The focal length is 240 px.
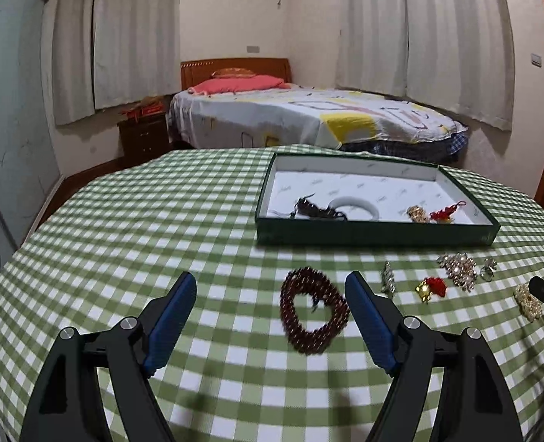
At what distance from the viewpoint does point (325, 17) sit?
5.903 ft

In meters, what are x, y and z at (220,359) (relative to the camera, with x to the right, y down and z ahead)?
(-0.037, 0.101, 0.148)

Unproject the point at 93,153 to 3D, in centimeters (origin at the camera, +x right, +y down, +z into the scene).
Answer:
(-184.6, -68.1, 185.6)

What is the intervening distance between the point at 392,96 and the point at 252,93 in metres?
1.18

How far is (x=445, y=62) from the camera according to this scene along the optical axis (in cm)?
103.0

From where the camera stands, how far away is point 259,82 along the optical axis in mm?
1991

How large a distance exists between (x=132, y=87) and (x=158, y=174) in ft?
6.80

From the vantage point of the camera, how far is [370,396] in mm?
116

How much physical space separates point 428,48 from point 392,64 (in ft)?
1.19

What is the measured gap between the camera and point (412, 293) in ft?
0.61

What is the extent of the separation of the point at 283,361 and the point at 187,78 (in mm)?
2593

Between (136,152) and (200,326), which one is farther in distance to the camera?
(136,152)

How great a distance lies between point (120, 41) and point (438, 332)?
8.648 ft

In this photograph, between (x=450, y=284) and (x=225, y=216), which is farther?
(x=225, y=216)

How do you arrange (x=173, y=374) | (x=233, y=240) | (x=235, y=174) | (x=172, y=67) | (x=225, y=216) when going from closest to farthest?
(x=173, y=374)
(x=233, y=240)
(x=225, y=216)
(x=235, y=174)
(x=172, y=67)

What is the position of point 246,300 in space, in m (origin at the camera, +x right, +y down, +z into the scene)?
(-0.022, 0.068, 0.195)

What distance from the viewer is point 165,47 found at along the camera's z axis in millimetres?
1677

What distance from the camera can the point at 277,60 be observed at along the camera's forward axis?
8.041 ft

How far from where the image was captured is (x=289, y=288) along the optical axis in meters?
0.19

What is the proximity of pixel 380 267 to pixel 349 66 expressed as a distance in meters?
2.25

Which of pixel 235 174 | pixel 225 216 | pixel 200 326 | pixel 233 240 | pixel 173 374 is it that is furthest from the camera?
pixel 235 174

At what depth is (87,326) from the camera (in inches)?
6.04
